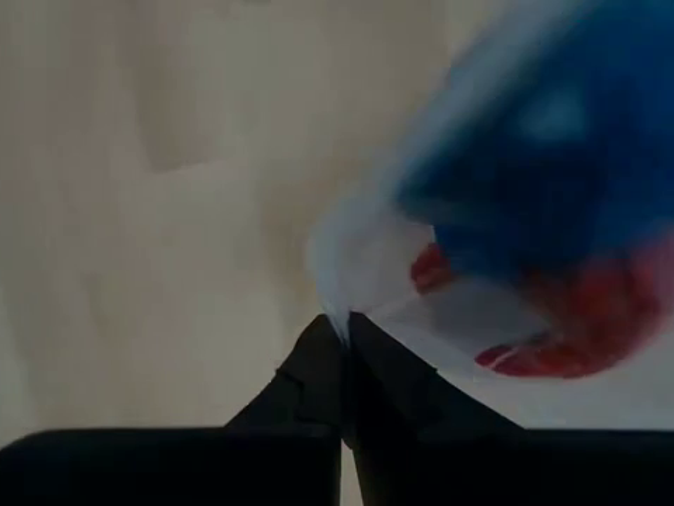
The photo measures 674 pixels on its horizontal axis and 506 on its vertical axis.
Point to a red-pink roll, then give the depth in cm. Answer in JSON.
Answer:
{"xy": [589, 301], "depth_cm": 16.7}

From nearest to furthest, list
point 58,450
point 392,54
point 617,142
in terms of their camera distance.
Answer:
1. point 58,450
2. point 617,142
3. point 392,54

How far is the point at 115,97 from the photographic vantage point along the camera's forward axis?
183mm

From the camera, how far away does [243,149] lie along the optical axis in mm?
184

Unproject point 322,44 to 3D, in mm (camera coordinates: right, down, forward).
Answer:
(-6, -81, 178)

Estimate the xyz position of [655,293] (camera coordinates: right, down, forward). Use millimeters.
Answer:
(110, 14, 167)

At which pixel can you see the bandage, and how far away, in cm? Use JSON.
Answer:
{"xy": [589, 128], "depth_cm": 15.7}

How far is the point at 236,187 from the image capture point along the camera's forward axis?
0.186 m

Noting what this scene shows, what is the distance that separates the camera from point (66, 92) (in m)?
0.183

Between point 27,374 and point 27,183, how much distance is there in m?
0.088

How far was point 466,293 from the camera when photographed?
169 mm

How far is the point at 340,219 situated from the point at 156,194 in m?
0.079

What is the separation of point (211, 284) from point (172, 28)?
105mm

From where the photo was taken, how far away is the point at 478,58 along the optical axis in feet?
0.578

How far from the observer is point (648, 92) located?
155 millimetres

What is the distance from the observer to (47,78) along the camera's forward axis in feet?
0.597

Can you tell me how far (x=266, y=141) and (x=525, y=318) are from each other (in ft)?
0.390

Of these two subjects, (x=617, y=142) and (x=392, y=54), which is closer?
(x=617, y=142)

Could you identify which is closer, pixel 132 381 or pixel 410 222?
pixel 410 222
